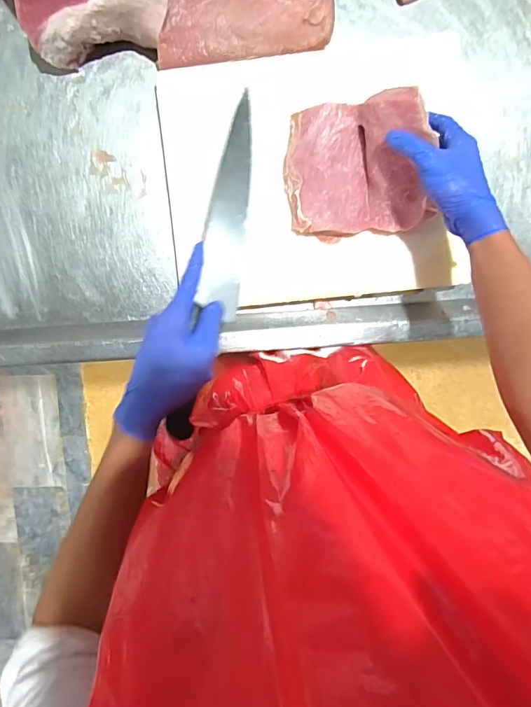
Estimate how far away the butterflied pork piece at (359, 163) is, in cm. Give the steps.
Edge pixels: (388, 89), (388, 234)
Real size ≈ 16.9 cm
Size in the image = 234 - 89 = 145 px
Focal length ≈ 440 px
Depth = focal length * real size / size in the image = 440 * 16.9 / 145 = 51.3 cm
